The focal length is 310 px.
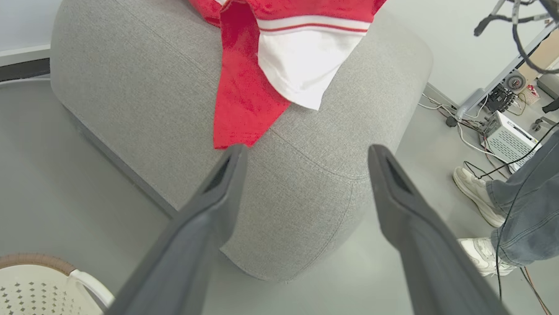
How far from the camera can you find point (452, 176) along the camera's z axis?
1.169m

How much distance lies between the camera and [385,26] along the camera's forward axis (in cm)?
80.1

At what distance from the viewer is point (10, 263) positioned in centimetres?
31.0

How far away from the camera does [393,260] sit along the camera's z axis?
0.742 m

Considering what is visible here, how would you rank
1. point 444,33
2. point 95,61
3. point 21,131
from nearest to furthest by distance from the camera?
point 95,61
point 21,131
point 444,33

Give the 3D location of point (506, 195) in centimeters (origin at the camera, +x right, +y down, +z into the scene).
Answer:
(77.0, 12.9, 98.8)

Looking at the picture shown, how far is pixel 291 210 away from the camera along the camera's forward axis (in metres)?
0.378

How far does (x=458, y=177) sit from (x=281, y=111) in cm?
104.3

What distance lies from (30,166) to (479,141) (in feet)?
5.826

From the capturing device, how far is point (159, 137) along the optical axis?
425 mm

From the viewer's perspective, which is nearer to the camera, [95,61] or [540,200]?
[95,61]

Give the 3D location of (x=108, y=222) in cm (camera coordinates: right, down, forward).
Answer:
(-28.1, 10.8, 52.3)

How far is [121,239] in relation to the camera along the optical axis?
1.697ft

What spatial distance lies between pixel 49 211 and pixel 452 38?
66.83 inches

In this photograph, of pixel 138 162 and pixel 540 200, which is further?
pixel 540 200

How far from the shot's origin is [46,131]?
0.573m

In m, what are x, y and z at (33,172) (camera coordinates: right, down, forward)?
(-0.408, 0.025, 0.517)

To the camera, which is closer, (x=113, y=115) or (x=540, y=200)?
(x=113, y=115)

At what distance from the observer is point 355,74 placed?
1.670ft

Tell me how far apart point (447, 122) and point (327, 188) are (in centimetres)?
142.1

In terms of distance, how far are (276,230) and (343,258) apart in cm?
34.9

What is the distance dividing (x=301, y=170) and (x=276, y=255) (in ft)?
0.439

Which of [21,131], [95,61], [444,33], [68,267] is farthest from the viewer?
[444,33]
